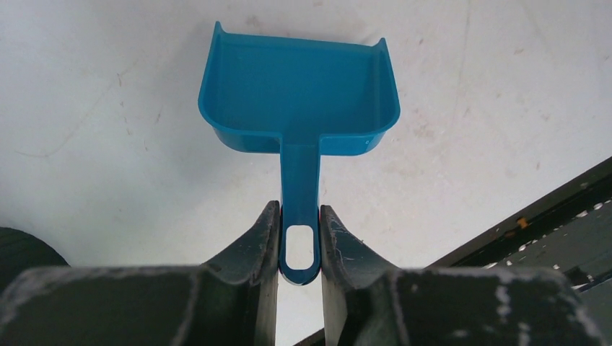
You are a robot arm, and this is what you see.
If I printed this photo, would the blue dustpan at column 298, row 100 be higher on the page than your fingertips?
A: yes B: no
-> A: yes
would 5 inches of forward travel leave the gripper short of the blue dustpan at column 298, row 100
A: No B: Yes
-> A: No
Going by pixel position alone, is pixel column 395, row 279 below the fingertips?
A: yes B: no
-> A: yes
